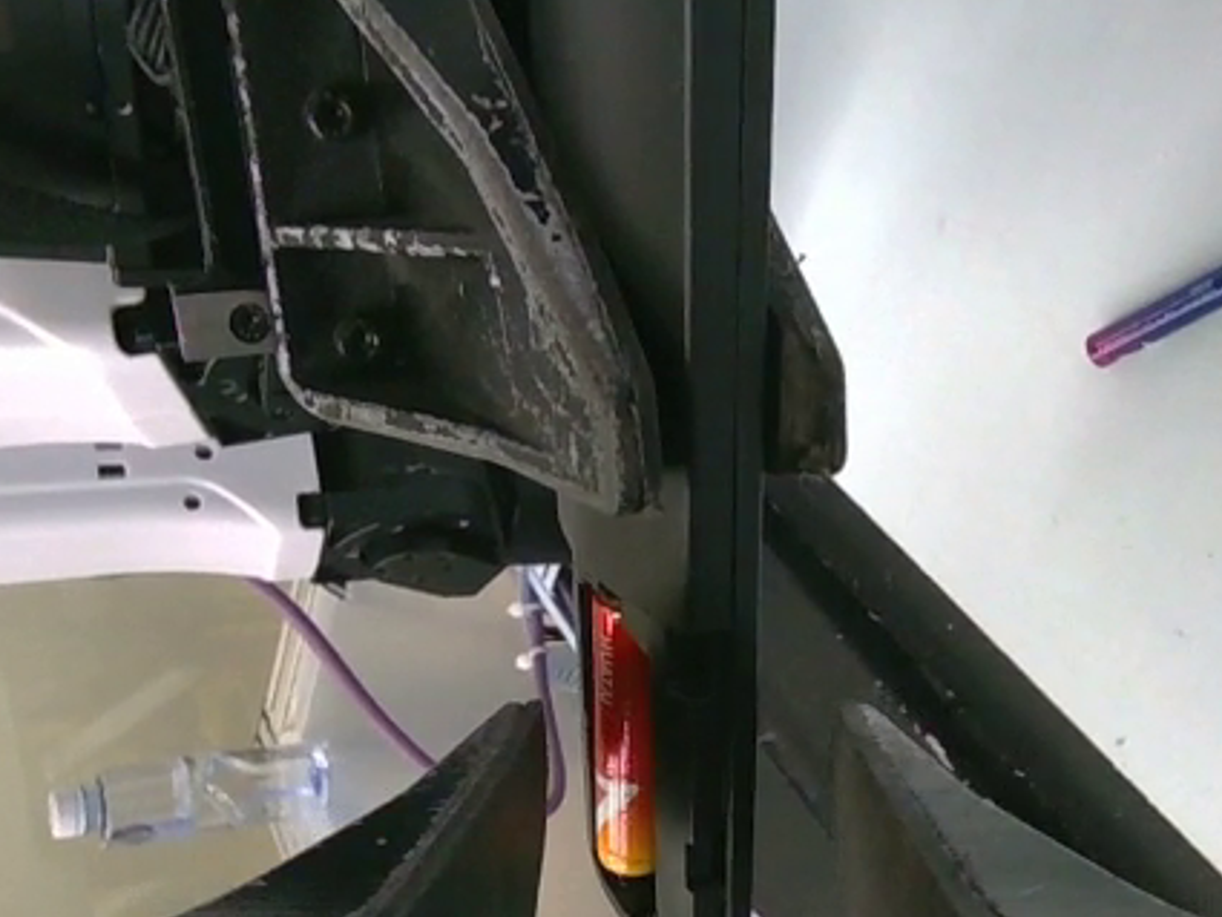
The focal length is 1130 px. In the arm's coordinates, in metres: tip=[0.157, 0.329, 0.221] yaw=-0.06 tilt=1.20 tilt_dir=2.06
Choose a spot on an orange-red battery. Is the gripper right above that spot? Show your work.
Orange-red battery: pixel (622, 671)
Going straight down, the gripper lands at: (687, 717)
Error right in the image ≈ 0.006 m (measured parallel to the ground, though from here the point appears left of the landing spot)
Error up in the image ≈ 0.007 m
Image right, in the arm's axes = (cos(yaw), sin(yaw)) = (cos(-0.06), sin(-0.06)) = (0.998, -0.060)
Image up, in the arm's axes = (-sin(yaw), cos(yaw)) = (0.060, 0.998)
Move = error right · image right + error up · image up = 0.006 · (0.998, -0.060) + 0.007 · (0.060, 0.998) = (0.006, 0.007) m
Goal = tip + move = (0.157, 0.329) + (0.006, 0.007) = (0.163, 0.336) m
Distance to move = √(0.006² + 0.007²) = 0.009 m
Lined up (within 0.02 m)? 0.009 < 0.02, so yes
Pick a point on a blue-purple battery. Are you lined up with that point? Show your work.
Blue-purple battery: pixel (1217, 288)
Going straight down, the gripper lands at: (687, 717)
Error right in the image ≈ -0.029 m (measured parallel to the ground, though from here the point appears right of the landing spot)
Error up in the image ≈ 0.098 m
Image right, in the arm's axes = (cos(yaw), sin(yaw)) = (cos(-0.06), sin(-0.06)) = (0.998, -0.060)
Image up, in the arm's axes = (-sin(yaw), cos(yaw)) = (0.060, 0.998)
Move = error right · image right + error up · image up = -0.029 · (0.998, -0.060) + 0.098 · (0.060, 0.998) = (-0.023, 0.100) m
Goal = tip + move = (0.157, 0.329) + (-0.023, 0.100) = (0.134, 0.429) m
Distance to move = √((-0.023)² + 0.100²) = 0.103 m
Lined up (within 0.02 m)? 0.103 ≥ 0.02, so no
